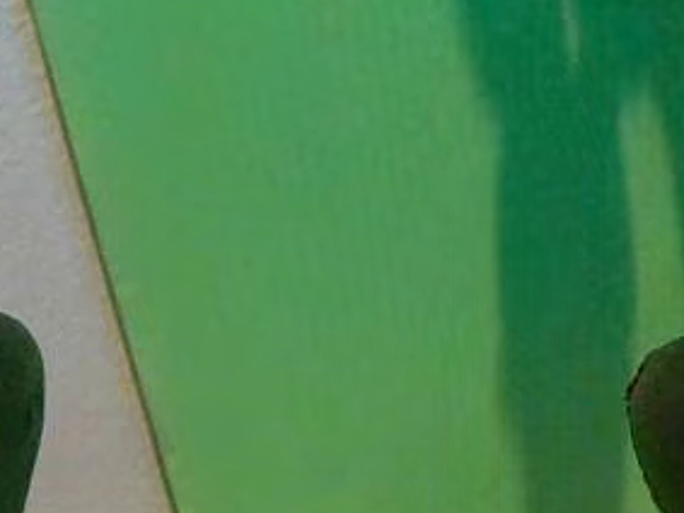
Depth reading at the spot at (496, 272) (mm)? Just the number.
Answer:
211
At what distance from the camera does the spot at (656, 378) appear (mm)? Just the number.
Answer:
97
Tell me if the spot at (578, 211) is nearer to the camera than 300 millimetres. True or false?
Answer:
true
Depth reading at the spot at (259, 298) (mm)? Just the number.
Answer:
191
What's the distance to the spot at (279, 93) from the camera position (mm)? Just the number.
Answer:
179
